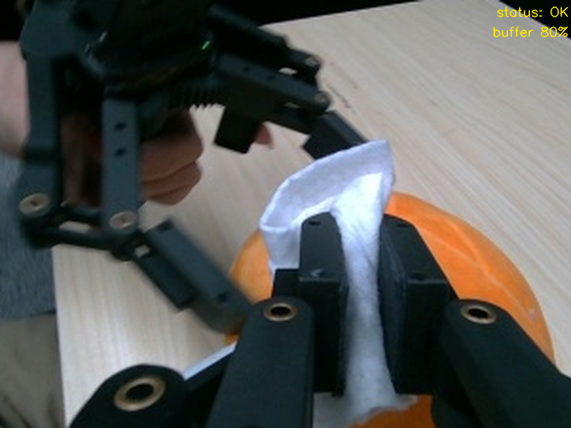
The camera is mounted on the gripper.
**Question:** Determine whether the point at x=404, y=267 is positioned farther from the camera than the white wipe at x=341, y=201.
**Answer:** no

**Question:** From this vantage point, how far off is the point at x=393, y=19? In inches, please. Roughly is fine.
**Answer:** approximately 21 inches

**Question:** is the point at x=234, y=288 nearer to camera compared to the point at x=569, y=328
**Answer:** yes

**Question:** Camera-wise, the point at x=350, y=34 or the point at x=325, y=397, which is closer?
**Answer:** the point at x=325, y=397

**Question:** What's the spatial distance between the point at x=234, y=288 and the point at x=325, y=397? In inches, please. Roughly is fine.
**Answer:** approximately 2 inches

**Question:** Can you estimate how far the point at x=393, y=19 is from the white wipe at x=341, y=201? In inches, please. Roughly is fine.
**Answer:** approximately 20 inches

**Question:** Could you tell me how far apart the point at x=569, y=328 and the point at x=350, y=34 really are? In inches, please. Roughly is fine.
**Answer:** approximately 16 inches

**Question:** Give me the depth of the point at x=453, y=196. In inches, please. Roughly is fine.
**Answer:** approximately 12 inches

